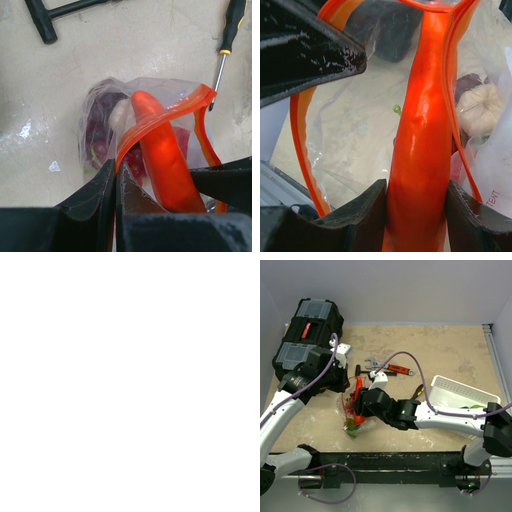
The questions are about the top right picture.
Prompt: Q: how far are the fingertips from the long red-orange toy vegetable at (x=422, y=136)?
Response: Around 47 mm to the long red-orange toy vegetable at (x=422, y=136).

